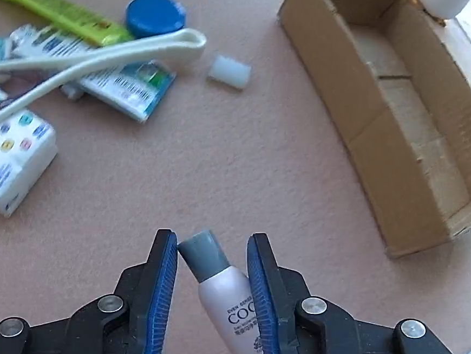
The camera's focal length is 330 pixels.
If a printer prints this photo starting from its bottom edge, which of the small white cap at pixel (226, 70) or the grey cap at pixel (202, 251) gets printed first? the grey cap
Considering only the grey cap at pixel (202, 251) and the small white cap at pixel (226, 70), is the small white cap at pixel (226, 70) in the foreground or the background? the background
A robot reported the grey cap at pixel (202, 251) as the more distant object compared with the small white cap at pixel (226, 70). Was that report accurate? no
